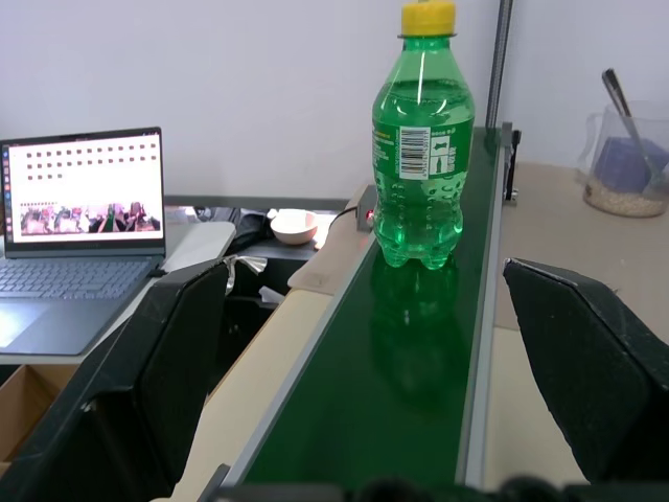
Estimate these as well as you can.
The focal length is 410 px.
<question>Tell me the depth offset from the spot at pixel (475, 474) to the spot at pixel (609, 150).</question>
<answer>My estimate is 12.9 in.</answer>
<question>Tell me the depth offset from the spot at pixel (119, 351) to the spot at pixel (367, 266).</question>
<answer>My estimate is 8.8 in.</answer>
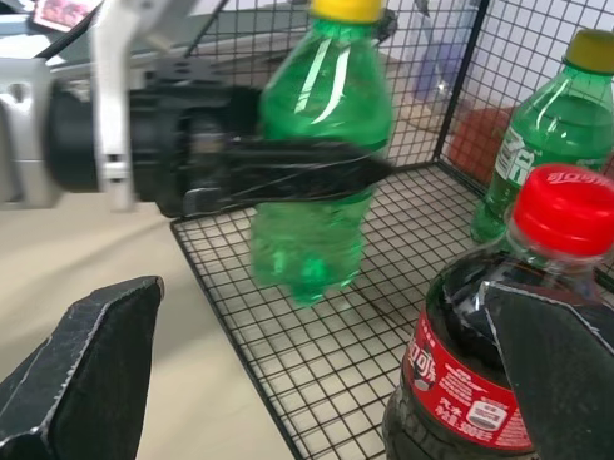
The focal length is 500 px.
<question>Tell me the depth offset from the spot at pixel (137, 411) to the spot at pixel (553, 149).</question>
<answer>My estimate is 9.0 in.</answer>
